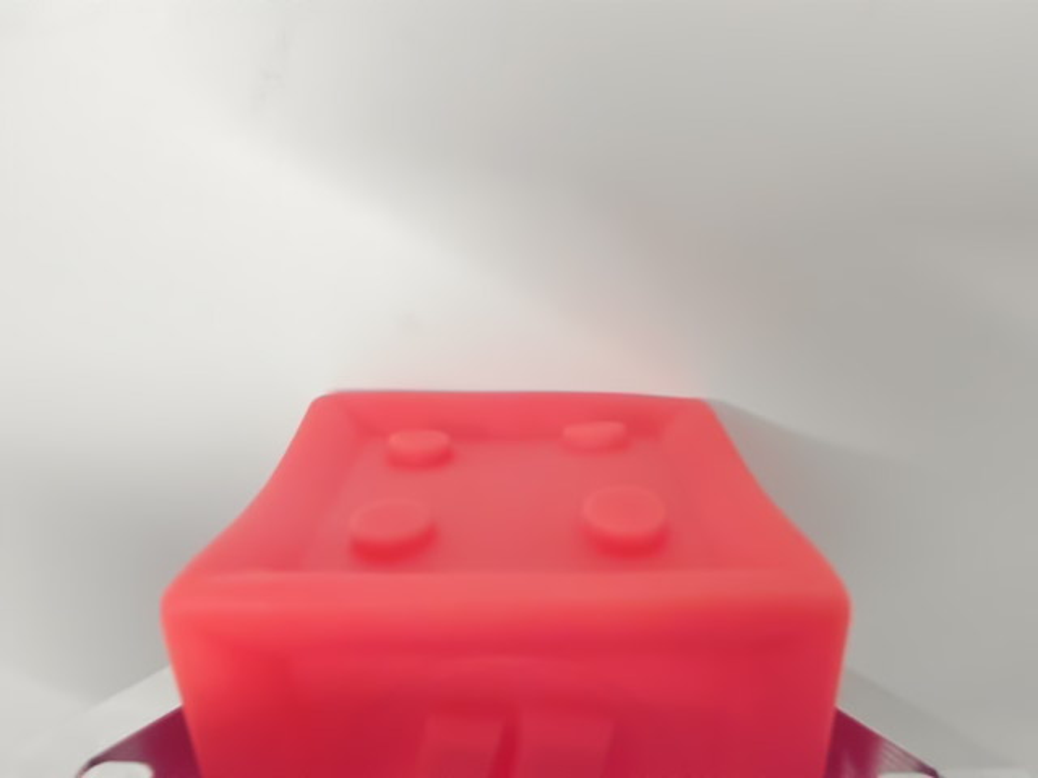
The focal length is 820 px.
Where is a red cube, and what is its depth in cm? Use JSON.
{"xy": [466, 584], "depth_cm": 6.6}
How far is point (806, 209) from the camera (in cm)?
10.6
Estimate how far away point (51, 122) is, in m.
0.104
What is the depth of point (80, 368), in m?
0.113
